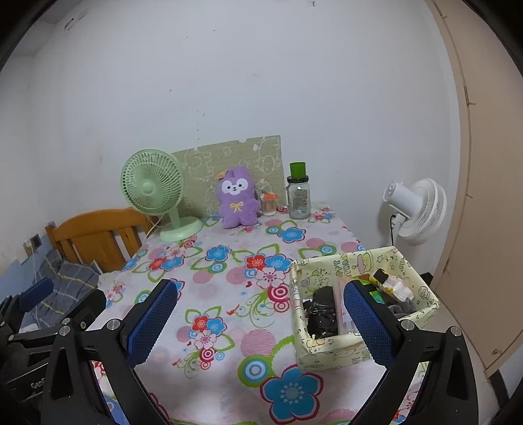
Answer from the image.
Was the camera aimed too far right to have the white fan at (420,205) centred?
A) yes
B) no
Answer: B)
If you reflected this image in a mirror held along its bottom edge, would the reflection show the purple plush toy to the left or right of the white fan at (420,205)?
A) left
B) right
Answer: A)
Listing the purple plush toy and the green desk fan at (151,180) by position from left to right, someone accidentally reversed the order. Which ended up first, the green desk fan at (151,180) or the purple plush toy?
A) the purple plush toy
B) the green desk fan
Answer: A)
